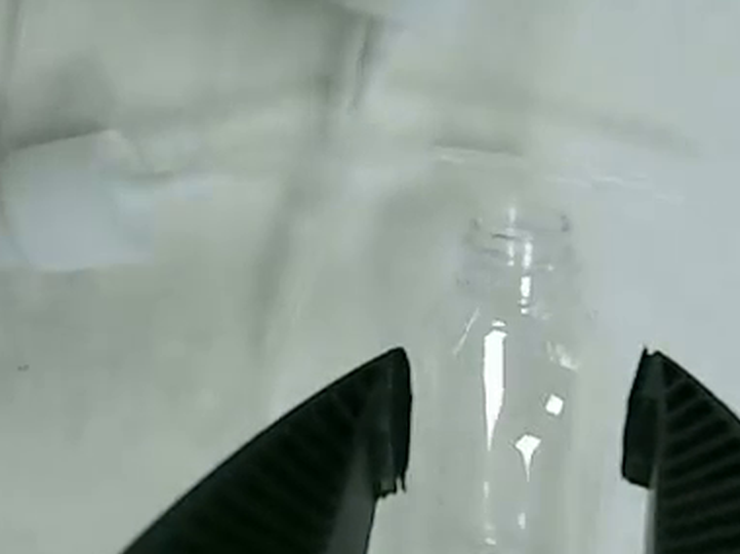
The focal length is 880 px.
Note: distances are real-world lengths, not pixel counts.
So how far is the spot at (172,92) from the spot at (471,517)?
Around 4 inches, point to point.
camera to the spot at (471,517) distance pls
Estimated at 8 inches.
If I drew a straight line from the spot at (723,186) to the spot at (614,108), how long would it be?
Close to 1 inch.
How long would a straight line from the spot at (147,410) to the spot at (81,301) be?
Close to 1 inch.
